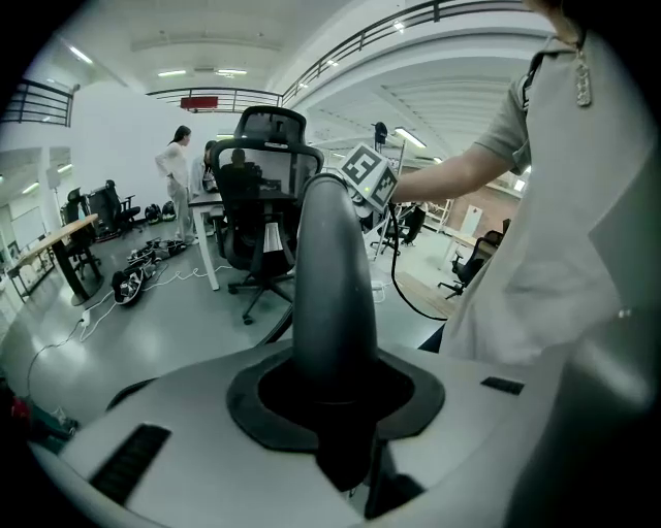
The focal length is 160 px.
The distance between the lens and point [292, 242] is 95.7 cm.
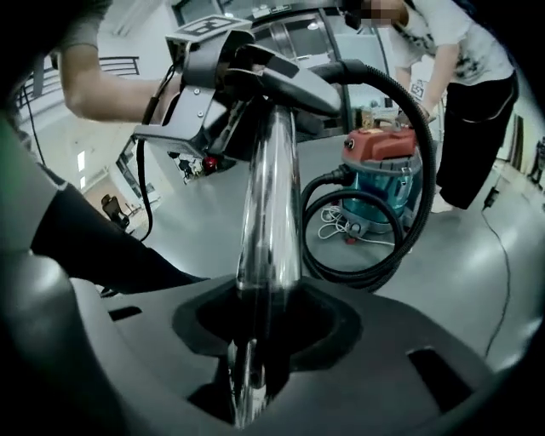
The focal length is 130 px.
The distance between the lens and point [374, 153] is 33.9 cm.
